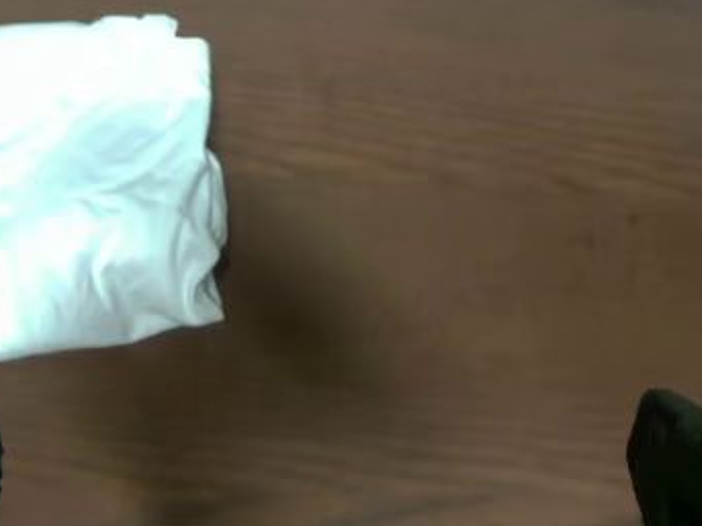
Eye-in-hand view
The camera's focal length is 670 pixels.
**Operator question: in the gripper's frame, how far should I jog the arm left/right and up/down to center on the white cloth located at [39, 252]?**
The gripper should go 11.9 cm to the left and 8.5 cm down.

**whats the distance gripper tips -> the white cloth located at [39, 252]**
Close to 23.8 cm.

